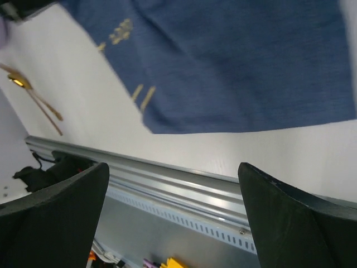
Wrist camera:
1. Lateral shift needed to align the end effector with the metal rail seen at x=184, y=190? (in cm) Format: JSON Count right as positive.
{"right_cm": 1.5}
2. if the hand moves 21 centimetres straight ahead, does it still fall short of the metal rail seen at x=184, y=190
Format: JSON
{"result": false}
